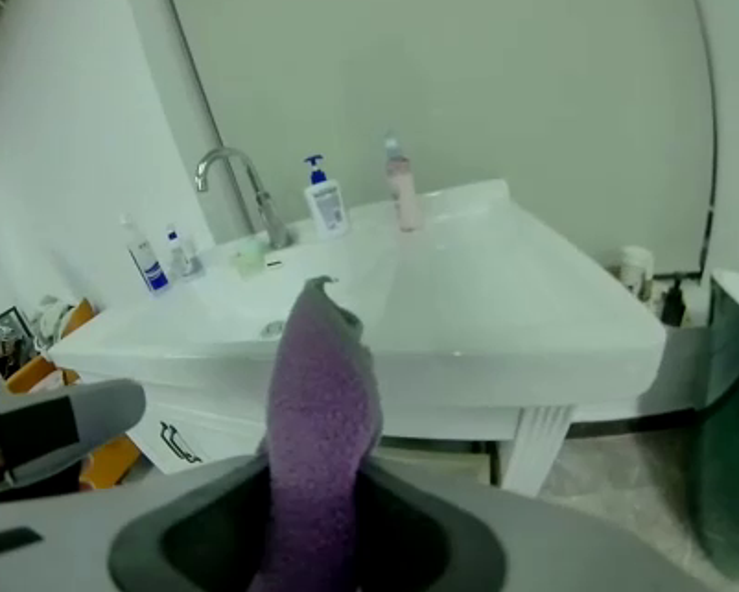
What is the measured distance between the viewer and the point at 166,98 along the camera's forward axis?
22.10 inches

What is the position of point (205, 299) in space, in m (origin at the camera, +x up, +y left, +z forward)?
(-0.005, 0.391, 0.592)

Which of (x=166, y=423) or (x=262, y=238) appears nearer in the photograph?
(x=166, y=423)

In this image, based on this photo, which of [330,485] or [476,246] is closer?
[330,485]

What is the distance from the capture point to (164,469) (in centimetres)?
60.6

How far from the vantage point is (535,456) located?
0.792ft

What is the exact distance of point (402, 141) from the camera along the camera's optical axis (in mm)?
688

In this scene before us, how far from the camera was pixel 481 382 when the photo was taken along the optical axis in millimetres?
169

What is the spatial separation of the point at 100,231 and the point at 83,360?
2.721 ft

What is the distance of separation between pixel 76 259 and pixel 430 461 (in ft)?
5.45

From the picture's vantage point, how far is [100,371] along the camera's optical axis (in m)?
0.31

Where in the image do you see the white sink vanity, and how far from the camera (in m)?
(459, 340), 0.179 m

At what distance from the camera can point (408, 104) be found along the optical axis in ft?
2.10

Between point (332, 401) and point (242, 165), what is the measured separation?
1.954ft

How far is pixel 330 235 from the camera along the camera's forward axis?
55.6cm

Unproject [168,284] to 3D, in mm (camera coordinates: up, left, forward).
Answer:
(39, 551, 644)

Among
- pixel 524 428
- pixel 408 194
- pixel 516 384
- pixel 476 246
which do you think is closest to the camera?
pixel 516 384

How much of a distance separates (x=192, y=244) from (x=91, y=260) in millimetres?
735
